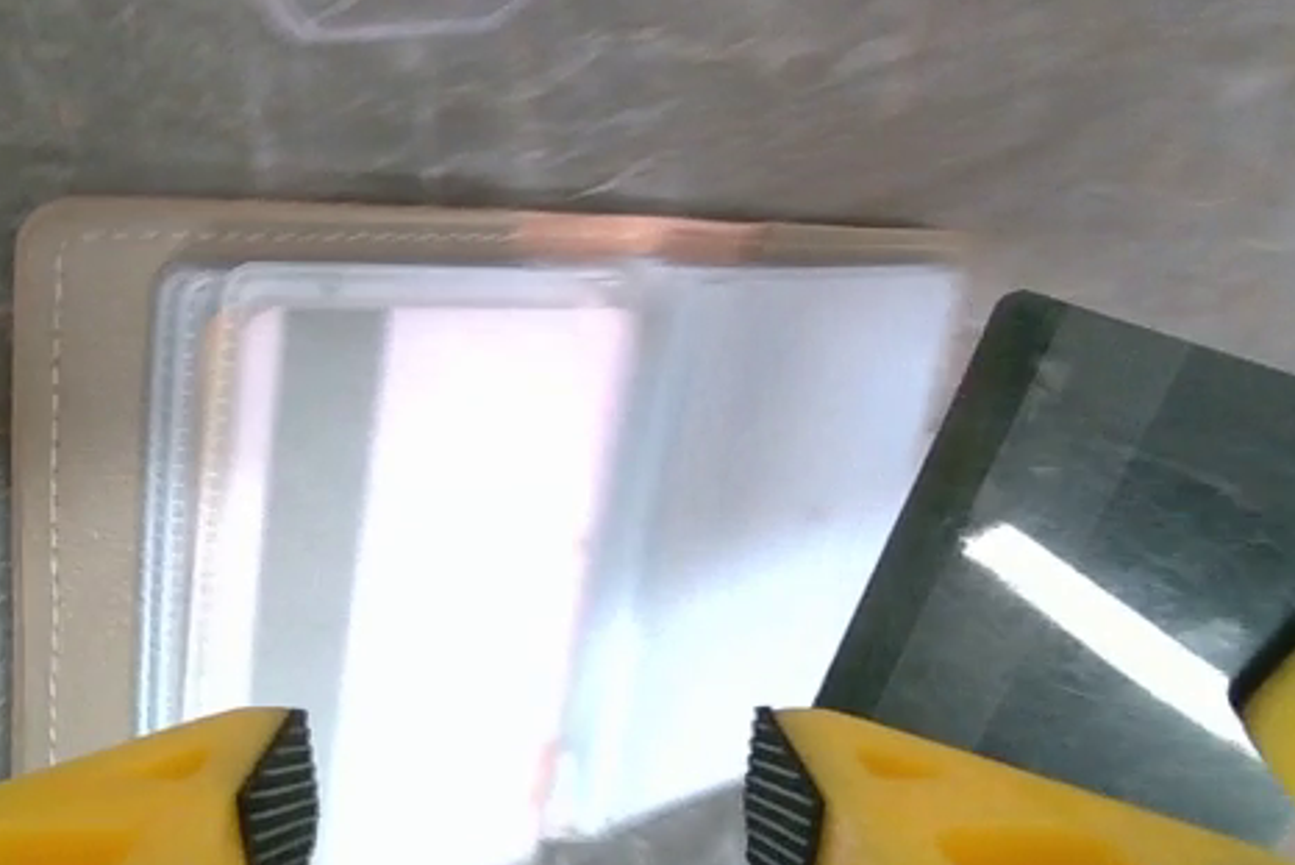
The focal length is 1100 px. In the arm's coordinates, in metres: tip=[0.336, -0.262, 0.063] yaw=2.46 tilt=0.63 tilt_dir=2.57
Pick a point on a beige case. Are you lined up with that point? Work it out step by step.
Beige case: pixel (87, 490)
Where the gripper would land if lowered vertically: (301, 533)
Error right in the picture ≈ -0.021 m
Error up in the picture ≈ 0.009 m
Picture right, in the arm's axes = (cos(yaw), sin(yaw)) = (cos(2.46), sin(2.46)) = (-0.777, 0.630)
Picture up, in the arm's axes = (-sin(yaw), cos(yaw)) = (-0.630, -0.777)
Move = error right * picture right + error up * picture up = -0.021 * (-0.777, 0.630) + 0.009 * (-0.630, -0.777) = (0.011, -0.020) m
Goal = tip + move = (0.336, -0.262) + (0.011, -0.020) = (0.347, -0.282) m
Length of the move = sqrt(0.011^2 + (-0.020)^2) = 0.023 m
Lined up (within 0.02 m)? 0.023 >= 0.02, so no
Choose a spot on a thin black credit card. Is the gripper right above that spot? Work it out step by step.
Thin black credit card: pixel (1085, 549)
Where the gripper would land if lowered vertically: (301, 533)
Error right in the picture ≈ 0.069 m
Error up in the picture ≈ -0.001 m
Picture right, in the arm's axes = (cos(yaw), sin(yaw)) = (cos(2.46), sin(2.46)) = (-0.777, 0.630)
Picture up, in the arm's axes = (-sin(yaw), cos(yaw)) = (-0.630, -0.777)
Move = error right * picture right + error up * picture up = 0.069 * (-0.777, 0.630) + (-0.001) * (-0.630, -0.777) = (-0.053, 0.044) m
Goal = tip + move = (0.336, -0.262) + (-0.053, 0.044) = (0.283, -0.218) m
Length of the move = sqrt((-0.053)^2 + 0.044^2) = 0.069 m
Lined up (within 0.02 m)? 0.069 >= 0.02, so no
